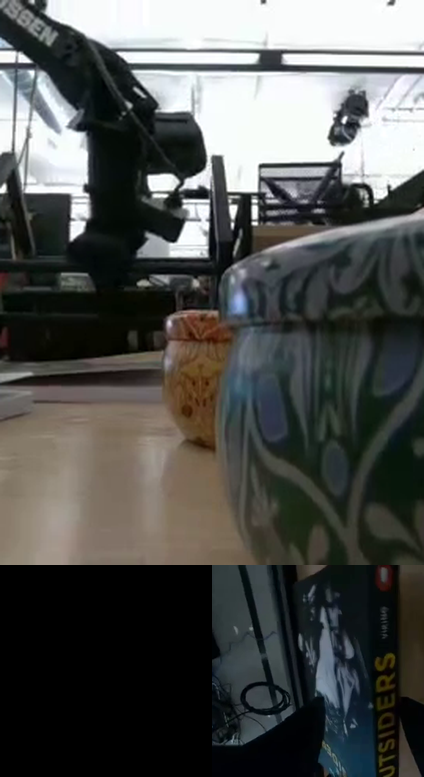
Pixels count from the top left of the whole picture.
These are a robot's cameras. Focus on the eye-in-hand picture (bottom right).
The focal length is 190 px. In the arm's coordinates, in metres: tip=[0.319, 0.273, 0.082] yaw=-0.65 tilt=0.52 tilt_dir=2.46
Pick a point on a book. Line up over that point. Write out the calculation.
Book: at (348, 665)
Where the gripper would land: (361, 706)
Error right in the picture ≈ -0.004 m
Error up in the picture ≈ 0.026 m
Picture right, in the arm's axes = (cos(yaw), sin(yaw)) = (cos(-0.65), sin(-0.65)) = (0.796, -0.605)
Picture up, in the arm's axes = (-sin(yaw), cos(yaw)) = (0.605, 0.796)
Move = error right · picture right + error up · picture up = -0.004 · (0.796, -0.605) + 0.026 · (0.605, 0.796) = (0.013, 0.023) m
New position = tip + move = (0.319, 0.273) + (0.013, 0.023) = (0.332, 0.296) m
Distance to move = √(0.013² + 0.023²) = 0.026 m
Lined up before the move (within 0.02 m)? 0.026 ≥ 0.02, so no
